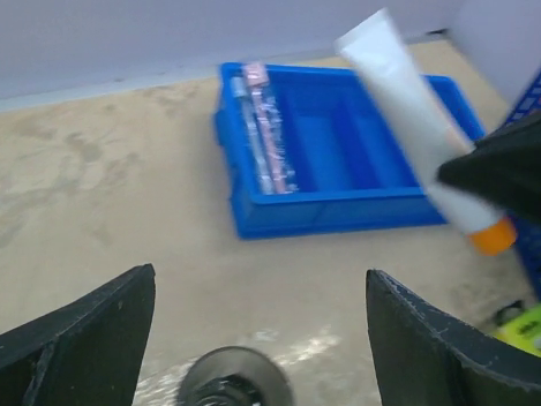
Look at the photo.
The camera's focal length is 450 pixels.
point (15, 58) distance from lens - 51.3cm.
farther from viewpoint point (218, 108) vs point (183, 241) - Point (218, 108).
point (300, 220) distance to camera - 49.2cm.
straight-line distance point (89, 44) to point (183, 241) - 27.0cm.
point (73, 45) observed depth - 53.5cm.
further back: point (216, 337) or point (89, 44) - Point (89, 44).
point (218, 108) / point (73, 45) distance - 18.5cm.
